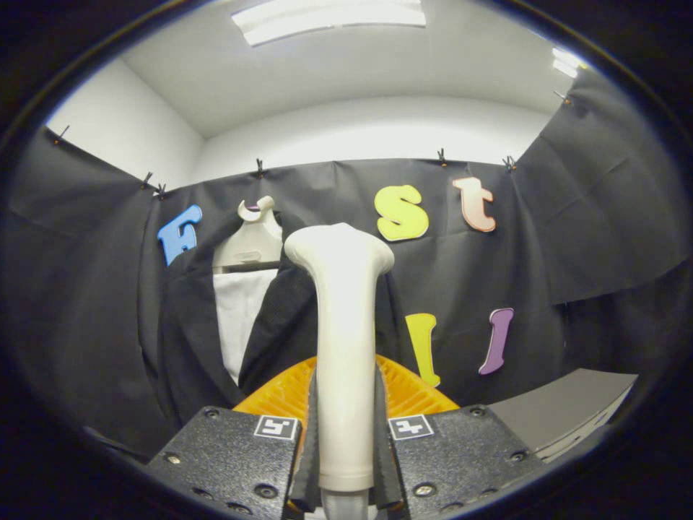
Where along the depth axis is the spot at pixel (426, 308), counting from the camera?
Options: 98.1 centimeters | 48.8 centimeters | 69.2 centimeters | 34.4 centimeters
69.2 centimeters
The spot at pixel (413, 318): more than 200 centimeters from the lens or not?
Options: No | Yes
No
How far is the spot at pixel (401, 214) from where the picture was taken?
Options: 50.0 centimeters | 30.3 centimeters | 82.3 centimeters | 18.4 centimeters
82.3 centimeters
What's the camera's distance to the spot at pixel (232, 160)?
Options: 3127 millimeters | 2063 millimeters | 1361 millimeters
1361 millimeters
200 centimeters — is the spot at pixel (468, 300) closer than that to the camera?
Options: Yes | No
Yes
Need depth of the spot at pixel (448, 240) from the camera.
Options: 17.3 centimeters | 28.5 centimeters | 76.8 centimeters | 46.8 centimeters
76.8 centimeters
